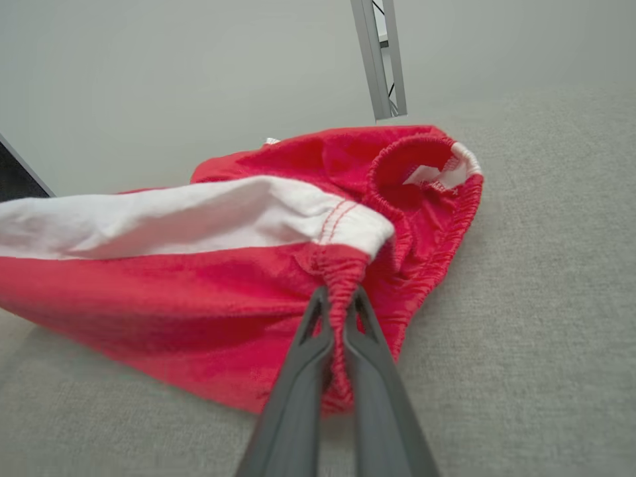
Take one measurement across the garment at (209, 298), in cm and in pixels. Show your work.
True span ≈ 9.0 cm
Opposite edges: (189, 185), (228, 404)
Span in the image = √((228 − 189)² + (404 − 185)²) = 222 px
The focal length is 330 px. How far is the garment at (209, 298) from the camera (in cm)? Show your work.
Depth = focal length × true span / span in the image = 330 × 9.0 / 222 = 13.4 cm
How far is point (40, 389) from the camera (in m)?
0.204
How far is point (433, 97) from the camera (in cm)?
64.3
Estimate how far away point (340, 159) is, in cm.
22.4
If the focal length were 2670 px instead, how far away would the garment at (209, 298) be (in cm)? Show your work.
Depth = focal length × true span / span in the image = 2670 × 9.0 / 222 = 108.2 cm
